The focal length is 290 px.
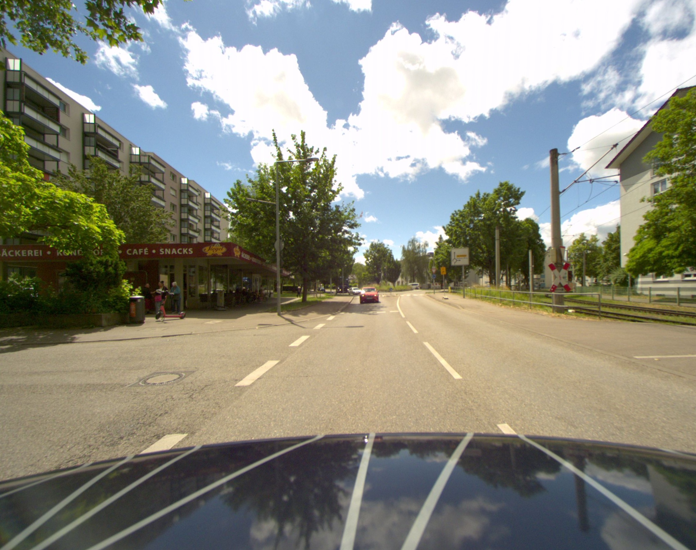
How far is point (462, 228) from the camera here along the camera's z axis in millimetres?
35763

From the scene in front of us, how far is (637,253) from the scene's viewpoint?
768 inches

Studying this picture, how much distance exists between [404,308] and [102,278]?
1518 centimetres

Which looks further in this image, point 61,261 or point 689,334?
point 61,261

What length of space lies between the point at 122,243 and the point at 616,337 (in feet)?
64.0

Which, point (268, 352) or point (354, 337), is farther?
point (354, 337)

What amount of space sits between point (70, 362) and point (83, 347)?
2218 millimetres

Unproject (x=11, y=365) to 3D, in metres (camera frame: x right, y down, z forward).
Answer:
(-7.47, 2.05, 7.09)

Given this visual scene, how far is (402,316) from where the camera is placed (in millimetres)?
14854

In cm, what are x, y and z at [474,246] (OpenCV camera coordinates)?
(1641, -368, 3619)

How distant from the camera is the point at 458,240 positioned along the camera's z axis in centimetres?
4072

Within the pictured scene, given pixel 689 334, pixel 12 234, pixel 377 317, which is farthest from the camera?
pixel 377 317

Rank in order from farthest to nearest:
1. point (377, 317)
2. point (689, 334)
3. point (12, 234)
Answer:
point (377, 317) > point (12, 234) > point (689, 334)

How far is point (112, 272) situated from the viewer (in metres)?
12.1

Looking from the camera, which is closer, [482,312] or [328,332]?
[328,332]

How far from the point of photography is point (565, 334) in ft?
26.1

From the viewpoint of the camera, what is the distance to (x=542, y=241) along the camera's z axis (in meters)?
56.6

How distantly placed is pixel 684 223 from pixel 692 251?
6.22ft

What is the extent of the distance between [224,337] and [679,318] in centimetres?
1838

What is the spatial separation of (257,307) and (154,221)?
64.6 ft

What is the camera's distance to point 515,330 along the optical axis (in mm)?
9087

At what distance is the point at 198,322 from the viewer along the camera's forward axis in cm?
1323

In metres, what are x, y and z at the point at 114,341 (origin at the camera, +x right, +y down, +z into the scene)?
(-7.24, 2.11, 9.68)
